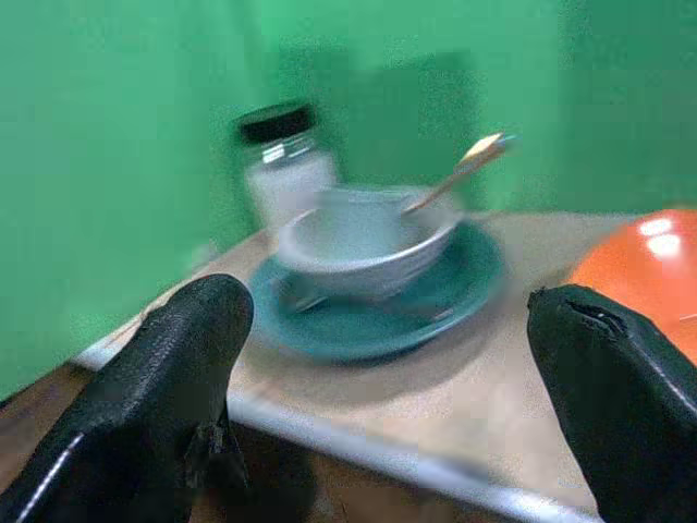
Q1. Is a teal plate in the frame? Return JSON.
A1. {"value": true}

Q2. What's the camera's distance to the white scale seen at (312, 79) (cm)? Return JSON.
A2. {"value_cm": null}

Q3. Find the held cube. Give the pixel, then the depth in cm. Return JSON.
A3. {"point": null, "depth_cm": null}

